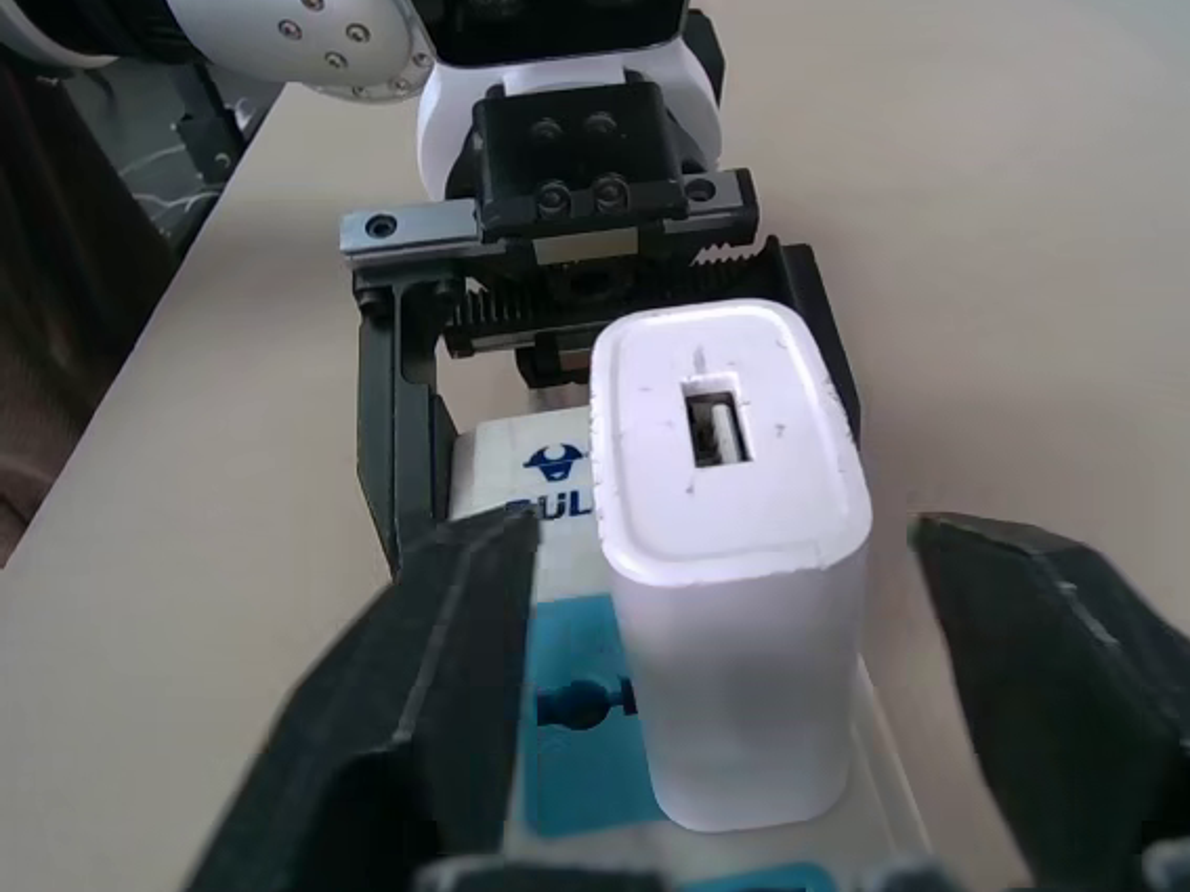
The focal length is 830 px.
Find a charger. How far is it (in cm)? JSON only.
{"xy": [725, 578], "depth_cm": 7.8}
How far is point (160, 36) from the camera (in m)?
0.219
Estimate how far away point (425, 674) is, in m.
0.068
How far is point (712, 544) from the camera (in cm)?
8.0
